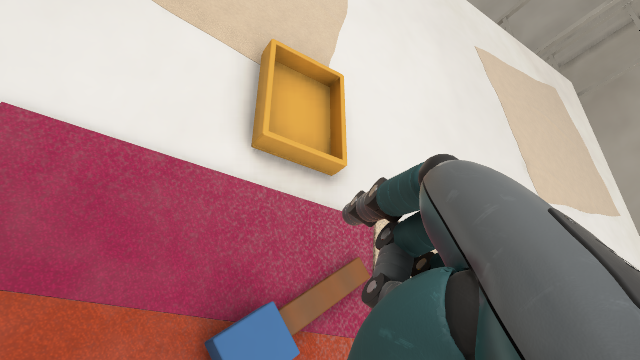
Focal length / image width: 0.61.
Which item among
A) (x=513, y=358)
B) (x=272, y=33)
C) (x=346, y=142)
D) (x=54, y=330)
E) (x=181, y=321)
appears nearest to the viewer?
(x=513, y=358)

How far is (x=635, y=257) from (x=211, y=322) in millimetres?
1169

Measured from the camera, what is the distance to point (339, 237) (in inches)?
18.90

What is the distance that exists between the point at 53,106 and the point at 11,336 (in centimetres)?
20.2

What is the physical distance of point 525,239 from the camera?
0.09 m

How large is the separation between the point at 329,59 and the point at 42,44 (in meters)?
0.39

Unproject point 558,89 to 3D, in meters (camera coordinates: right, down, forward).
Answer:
(0.796, -0.302, 1.328)

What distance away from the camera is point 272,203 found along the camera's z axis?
1.462ft

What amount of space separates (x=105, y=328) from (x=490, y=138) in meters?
0.80

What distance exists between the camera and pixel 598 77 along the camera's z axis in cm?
281.8

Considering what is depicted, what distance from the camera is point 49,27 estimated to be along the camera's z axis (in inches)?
15.68

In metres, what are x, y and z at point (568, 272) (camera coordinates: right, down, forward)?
(0.049, 0.018, 0.079)

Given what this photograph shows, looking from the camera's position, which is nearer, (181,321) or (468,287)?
(468,287)

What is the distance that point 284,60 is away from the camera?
22.02 inches

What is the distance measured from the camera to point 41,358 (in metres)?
0.28

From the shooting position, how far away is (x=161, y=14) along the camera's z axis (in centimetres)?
48.9

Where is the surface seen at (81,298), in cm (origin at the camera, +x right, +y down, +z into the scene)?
(-18.3, 9.1, 30.5)

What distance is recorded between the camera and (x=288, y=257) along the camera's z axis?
1.400 feet

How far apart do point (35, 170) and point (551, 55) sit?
2.98 m

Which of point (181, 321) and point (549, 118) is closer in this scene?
point (181, 321)

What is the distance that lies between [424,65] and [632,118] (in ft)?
8.14

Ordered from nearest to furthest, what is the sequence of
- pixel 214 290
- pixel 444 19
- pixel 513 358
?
pixel 513 358, pixel 214 290, pixel 444 19

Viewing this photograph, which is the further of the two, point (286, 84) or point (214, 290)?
point (286, 84)
